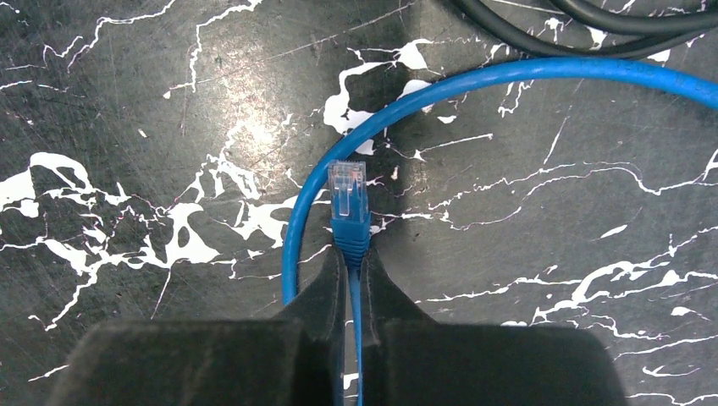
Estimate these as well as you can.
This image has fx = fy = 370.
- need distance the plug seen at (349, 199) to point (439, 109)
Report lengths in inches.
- 1.7 in.
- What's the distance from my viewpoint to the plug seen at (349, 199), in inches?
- 5.1 in.
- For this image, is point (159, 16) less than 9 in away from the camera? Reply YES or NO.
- YES.
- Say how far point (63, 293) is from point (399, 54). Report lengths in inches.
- 6.8 in.
